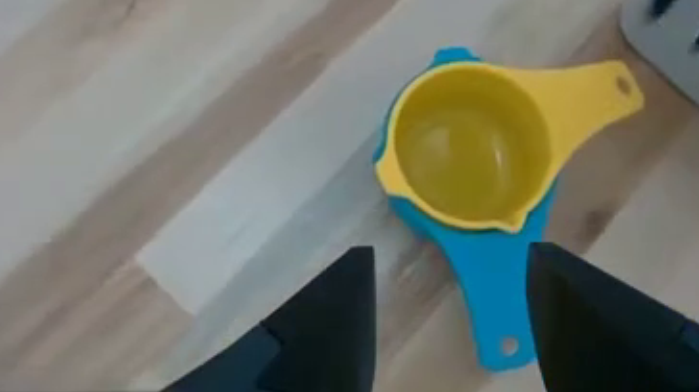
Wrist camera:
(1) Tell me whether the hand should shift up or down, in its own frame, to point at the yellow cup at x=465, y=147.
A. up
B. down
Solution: B
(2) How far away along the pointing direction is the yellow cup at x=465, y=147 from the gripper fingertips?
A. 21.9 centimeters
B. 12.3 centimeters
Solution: A
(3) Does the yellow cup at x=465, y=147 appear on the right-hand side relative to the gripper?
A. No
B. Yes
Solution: B
